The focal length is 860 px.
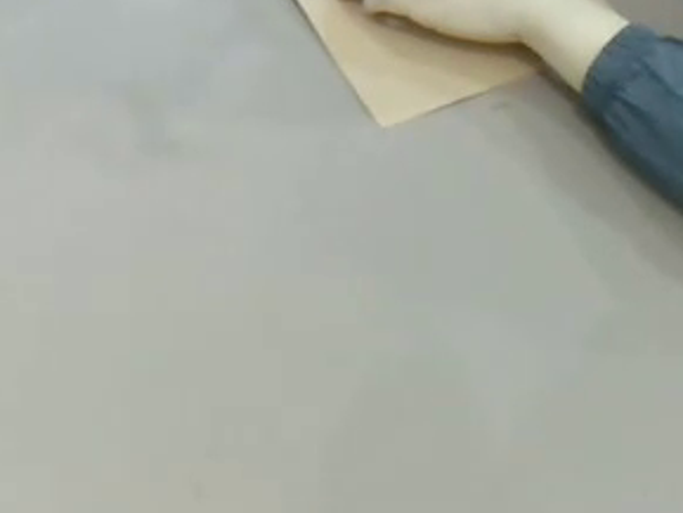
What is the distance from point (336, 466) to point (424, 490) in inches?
1.86

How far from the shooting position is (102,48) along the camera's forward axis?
597 mm

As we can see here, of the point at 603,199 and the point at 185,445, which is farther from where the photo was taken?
the point at 603,199

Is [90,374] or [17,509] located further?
[90,374]

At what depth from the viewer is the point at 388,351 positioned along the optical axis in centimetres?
46.9

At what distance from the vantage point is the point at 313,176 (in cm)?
53.1

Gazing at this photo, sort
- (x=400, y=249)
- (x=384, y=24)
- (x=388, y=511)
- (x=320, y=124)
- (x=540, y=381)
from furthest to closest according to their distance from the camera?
1. (x=384, y=24)
2. (x=320, y=124)
3. (x=400, y=249)
4. (x=540, y=381)
5. (x=388, y=511)

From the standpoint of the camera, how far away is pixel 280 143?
1.789ft

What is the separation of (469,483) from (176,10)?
399 mm

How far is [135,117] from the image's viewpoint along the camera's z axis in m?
0.562

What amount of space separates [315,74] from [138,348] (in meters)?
0.221

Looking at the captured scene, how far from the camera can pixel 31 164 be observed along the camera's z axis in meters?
0.547

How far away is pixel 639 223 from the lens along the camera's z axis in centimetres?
50.6

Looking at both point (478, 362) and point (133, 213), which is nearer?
point (478, 362)

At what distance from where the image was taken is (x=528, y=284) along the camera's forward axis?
48.6 cm

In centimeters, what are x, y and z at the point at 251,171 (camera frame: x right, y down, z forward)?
(-5.7, -5.4, 53.5)

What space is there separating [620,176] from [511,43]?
0.422ft

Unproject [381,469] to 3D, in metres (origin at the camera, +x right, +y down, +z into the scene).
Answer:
(0.020, 0.110, 0.435)

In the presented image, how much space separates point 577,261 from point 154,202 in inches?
10.23

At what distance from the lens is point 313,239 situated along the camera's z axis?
50.7 centimetres

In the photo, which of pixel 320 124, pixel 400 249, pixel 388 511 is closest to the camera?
pixel 388 511

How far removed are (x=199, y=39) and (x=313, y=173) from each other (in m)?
0.149

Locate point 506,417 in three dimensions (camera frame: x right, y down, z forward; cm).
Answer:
(8.8, 8.6, 44.7)
